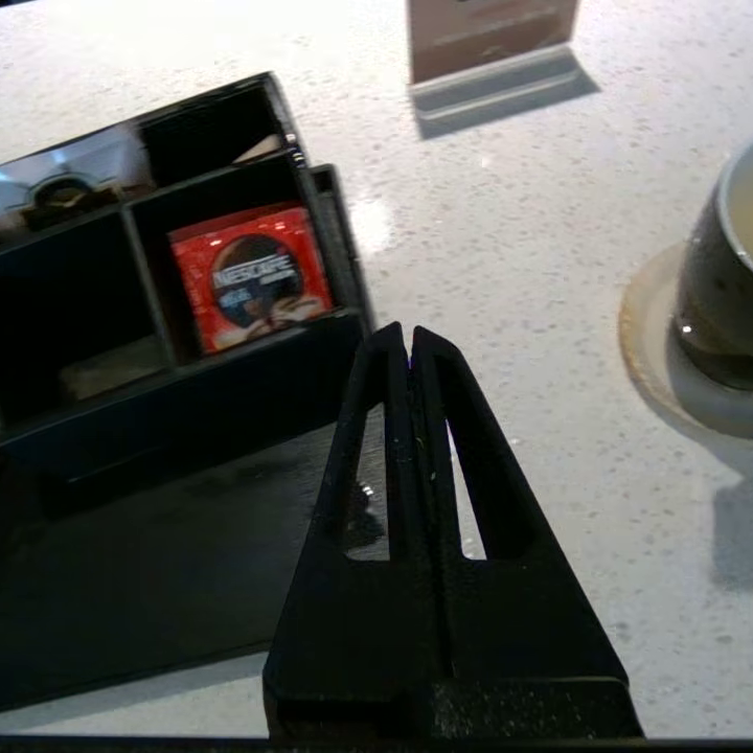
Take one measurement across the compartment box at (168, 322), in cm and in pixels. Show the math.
True size ~ 16.5 cm
Endpoints: (104, 127), (216, 464)
Size in the image = sqrt((216 - 104)**2 + (464 - 127)**2) = 355 px
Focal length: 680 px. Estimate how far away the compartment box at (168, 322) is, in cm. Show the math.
Depth = focal length * true size / size in the image = 680 * 16.5 / 355 = 31.6 cm
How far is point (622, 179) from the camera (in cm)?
38.3
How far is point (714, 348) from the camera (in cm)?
30.4
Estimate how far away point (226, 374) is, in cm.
29.6
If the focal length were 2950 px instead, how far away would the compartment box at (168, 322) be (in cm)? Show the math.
Depth = focal length * true size / size in the image = 2950 * 16.5 / 355 = 137.1 cm
